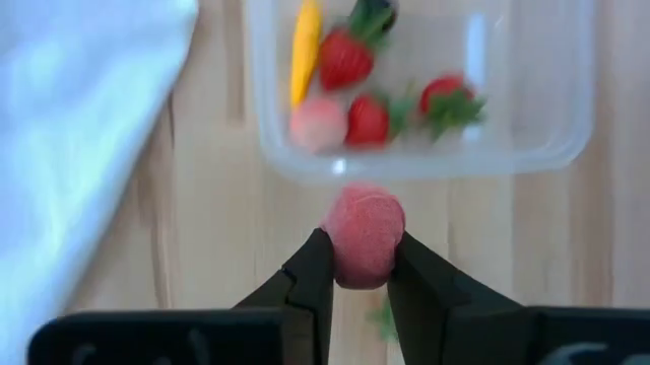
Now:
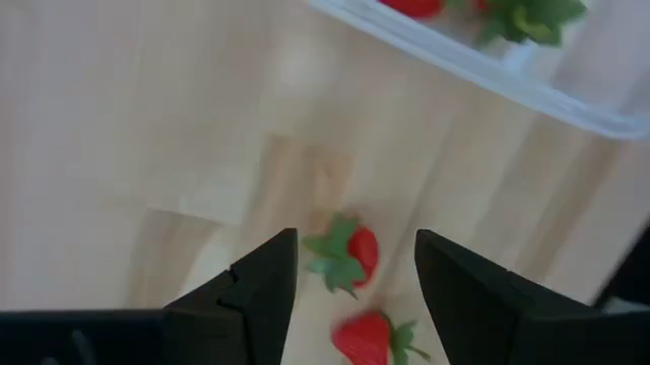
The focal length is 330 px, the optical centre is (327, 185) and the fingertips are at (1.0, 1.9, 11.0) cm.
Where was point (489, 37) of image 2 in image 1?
[442, 132]
